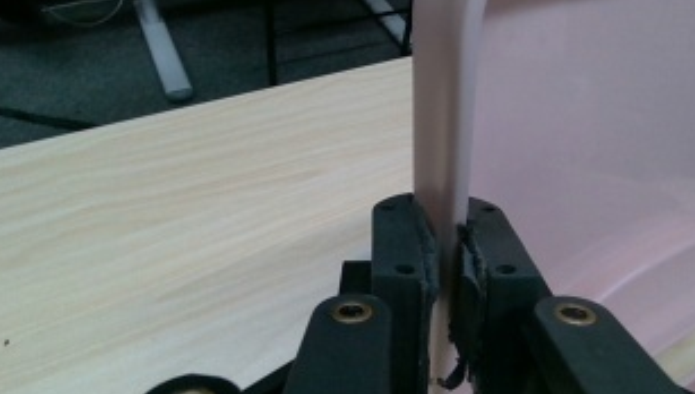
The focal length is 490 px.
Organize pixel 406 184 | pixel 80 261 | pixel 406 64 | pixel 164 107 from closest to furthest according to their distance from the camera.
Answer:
pixel 80 261, pixel 406 184, pixel 406 64, pixel 164 107

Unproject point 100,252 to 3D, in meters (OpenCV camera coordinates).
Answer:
(-0.163, 0.037, 0.341)

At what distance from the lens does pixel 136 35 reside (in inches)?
61.98

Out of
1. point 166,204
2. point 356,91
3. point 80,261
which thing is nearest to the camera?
point 80,261

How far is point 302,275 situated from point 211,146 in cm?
14.5

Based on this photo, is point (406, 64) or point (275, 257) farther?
point (406, 64)

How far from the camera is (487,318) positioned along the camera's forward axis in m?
0.079

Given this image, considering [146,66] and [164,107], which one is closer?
[164,107]

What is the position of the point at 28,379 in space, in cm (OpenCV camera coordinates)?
(-17.6, 10.2, 28.5)

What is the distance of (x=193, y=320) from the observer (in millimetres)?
311

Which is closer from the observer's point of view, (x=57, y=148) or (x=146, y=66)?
(x=57, y=148)

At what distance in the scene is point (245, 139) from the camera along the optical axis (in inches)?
16.51

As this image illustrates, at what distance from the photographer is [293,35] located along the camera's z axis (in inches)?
64.01

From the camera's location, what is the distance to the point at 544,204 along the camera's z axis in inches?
6.81

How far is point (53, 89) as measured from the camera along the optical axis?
4.581 feet

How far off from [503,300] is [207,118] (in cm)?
39.2

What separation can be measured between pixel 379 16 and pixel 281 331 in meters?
1.597

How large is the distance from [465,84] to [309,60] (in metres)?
1.525

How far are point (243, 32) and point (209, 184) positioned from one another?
4.442 feet

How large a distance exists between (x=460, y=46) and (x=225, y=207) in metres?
0.311

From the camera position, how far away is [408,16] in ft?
5.544

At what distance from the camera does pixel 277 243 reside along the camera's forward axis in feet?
1.156

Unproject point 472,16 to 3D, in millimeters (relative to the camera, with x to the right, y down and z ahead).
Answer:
(20, -29, 80)
